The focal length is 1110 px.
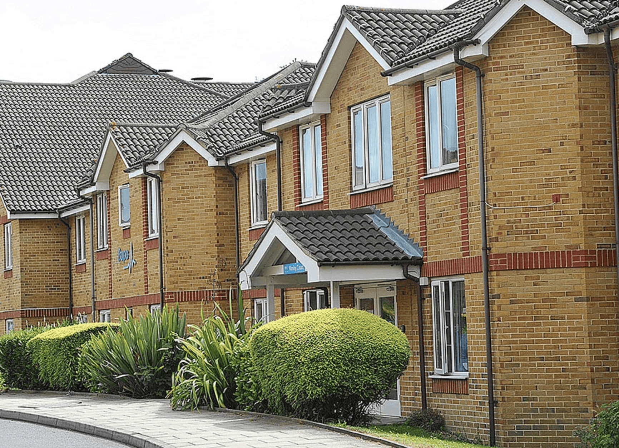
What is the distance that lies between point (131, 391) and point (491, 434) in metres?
8.86

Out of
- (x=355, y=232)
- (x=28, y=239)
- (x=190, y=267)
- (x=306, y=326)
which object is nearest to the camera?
(x=306, y=326)

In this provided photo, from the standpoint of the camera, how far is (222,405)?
1869cm

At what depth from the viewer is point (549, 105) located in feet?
55.7

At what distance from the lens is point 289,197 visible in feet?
79.3

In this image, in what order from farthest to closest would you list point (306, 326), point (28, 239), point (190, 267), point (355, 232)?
point (28, 239) → point (190, 267) → point (355, 232) → point (306, 326)

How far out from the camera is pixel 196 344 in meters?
20.6

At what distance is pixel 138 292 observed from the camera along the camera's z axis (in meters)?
30.2

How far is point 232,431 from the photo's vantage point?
15875 mm

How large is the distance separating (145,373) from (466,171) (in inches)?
336

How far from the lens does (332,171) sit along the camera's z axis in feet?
71.9

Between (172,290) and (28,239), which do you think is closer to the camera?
(172,290)

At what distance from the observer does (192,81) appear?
151ft

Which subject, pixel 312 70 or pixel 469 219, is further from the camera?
pixel 312 70

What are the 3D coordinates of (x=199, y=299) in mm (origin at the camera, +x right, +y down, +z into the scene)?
(-2773, 1901, 27906)

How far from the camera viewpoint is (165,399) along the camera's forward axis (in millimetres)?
22172

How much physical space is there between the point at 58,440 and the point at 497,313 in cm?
697

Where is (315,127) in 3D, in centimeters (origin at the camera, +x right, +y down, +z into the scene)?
(11, -198, 2277)

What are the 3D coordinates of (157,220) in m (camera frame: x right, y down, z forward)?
(-3.93, -0.09, 28.64)

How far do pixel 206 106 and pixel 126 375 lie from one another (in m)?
20.9

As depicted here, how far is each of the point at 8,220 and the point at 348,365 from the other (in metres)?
24.5

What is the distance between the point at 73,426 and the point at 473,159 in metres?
7.84

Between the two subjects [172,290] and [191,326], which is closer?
[191,326]
